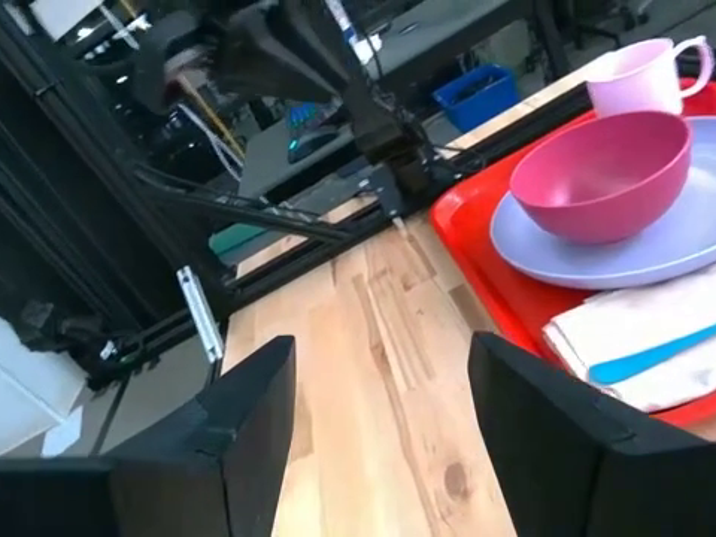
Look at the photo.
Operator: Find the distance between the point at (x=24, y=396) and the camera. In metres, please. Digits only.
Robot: 2.798
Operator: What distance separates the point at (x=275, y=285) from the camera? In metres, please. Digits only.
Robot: 0.786
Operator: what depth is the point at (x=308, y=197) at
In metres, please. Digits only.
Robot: 1.071
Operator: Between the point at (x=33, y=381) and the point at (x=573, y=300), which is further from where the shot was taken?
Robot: point at (x=33, y=381)
